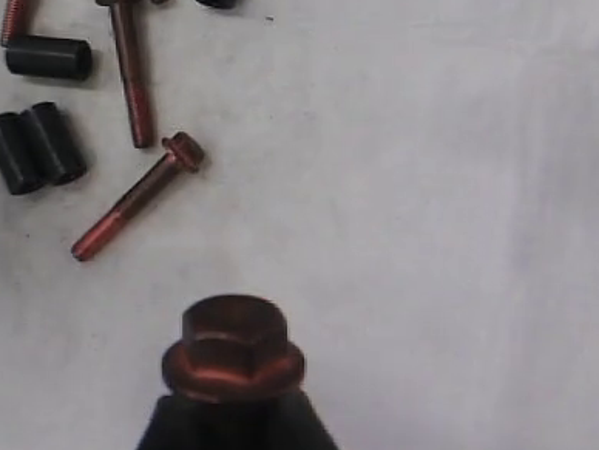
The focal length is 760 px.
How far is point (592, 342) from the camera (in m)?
0.300
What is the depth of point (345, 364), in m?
0.320
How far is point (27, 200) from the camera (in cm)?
34.7
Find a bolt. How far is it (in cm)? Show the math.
Location: (184, 155)
Edge pixels: (76, 243), (195, 142)
Span in pixels = √((195 − 76)² + (243 − 142)²) = 156 px
Actual span ≈ 7.0 cm
Depth = focal length × actual span ÷ span in pixels = 760 × 7.0 ÷ 156 = 34.1 cm
